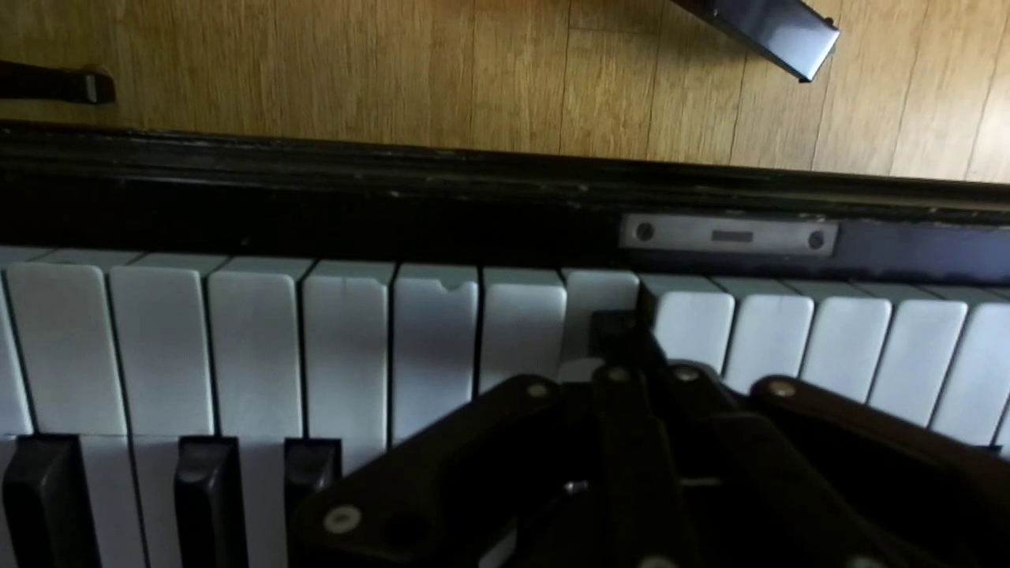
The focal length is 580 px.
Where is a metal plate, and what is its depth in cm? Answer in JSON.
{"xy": [730, 236], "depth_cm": 17.7}
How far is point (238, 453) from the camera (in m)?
0.163
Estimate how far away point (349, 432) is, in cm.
16.3
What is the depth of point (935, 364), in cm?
17.3
